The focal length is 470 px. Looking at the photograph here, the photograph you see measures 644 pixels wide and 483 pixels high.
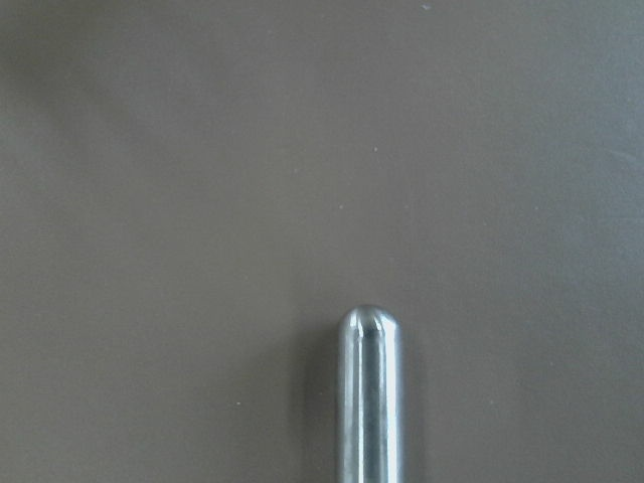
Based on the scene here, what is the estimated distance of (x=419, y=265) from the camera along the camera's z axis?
18.8 centimetres

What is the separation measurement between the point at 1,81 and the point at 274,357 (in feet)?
0.534

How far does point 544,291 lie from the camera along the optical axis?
18.7 cm

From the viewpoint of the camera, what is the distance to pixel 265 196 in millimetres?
191

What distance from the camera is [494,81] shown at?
199 mm

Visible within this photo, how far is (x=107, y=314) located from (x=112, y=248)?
2.6 cm

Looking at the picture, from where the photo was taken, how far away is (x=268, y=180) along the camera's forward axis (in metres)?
0.192

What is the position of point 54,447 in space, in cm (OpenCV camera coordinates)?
(-10.2, 7.7, 17.7)

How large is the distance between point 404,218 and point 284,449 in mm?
101

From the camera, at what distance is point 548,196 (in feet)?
0.632

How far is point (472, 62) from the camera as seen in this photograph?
0.655 ft

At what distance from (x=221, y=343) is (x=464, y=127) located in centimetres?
13.3

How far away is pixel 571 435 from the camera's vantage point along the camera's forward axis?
0.592 feet

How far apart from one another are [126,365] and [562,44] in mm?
225

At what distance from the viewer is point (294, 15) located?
0.201 meters

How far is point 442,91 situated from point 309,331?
0.376 ft

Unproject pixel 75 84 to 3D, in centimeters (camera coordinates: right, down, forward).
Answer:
(-10.3, -6.7, 19.6)

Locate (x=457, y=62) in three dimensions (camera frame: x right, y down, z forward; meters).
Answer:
(0.057, -0.077, 0.200)
